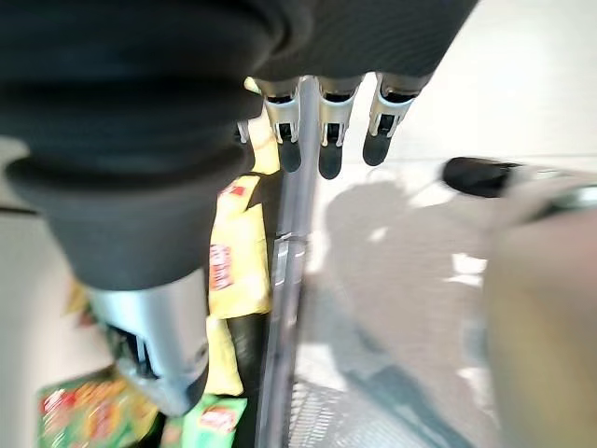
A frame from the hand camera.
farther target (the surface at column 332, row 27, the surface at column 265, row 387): surface at column 265, row 387
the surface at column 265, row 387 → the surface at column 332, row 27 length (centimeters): 48
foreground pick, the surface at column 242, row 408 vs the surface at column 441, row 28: surface at column 441, row 28
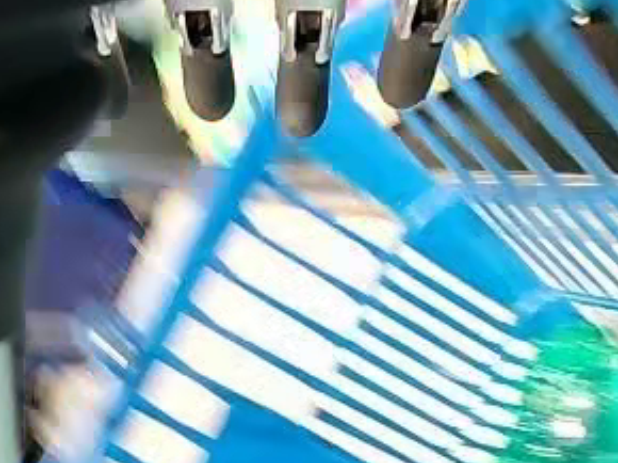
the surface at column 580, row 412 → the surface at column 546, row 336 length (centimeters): 4
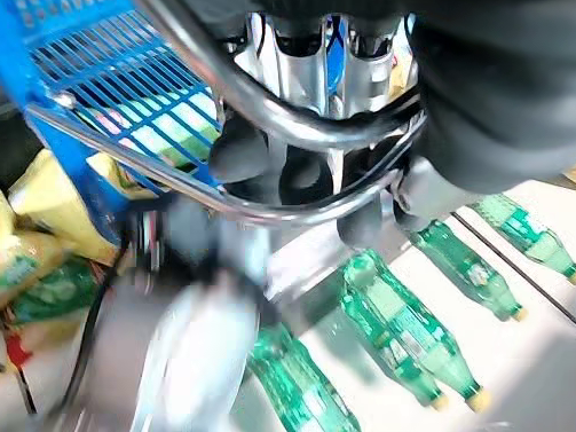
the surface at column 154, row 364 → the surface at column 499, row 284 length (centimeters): 49
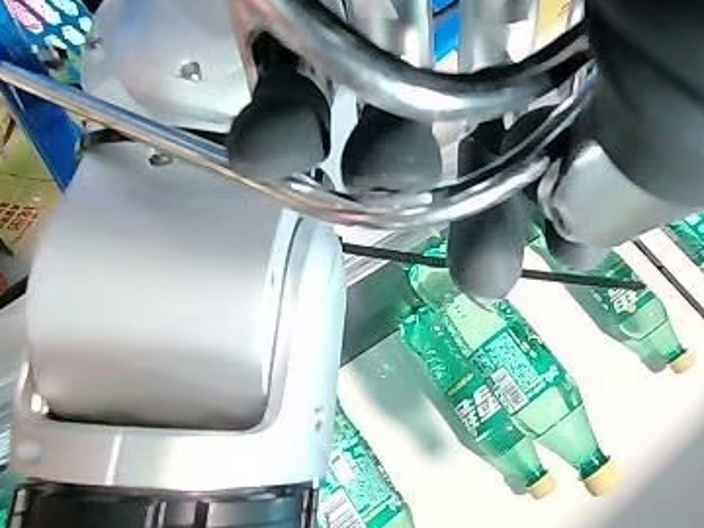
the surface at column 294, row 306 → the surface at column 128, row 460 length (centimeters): 5
